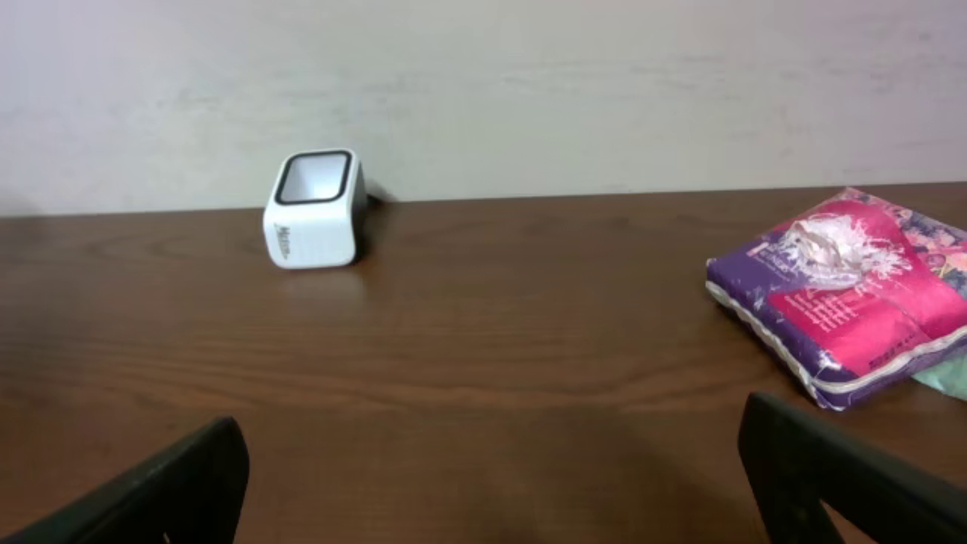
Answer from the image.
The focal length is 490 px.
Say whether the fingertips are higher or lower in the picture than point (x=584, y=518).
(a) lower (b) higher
b
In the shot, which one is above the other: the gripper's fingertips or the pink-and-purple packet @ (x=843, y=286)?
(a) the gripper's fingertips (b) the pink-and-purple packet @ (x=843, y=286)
b
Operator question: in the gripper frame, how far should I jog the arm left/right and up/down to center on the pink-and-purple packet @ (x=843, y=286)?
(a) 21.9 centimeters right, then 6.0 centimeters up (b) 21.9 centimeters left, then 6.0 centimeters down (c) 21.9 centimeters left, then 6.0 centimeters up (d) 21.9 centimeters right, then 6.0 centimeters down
d
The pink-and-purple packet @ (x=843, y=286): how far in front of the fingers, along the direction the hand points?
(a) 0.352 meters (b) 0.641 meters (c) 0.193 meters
c
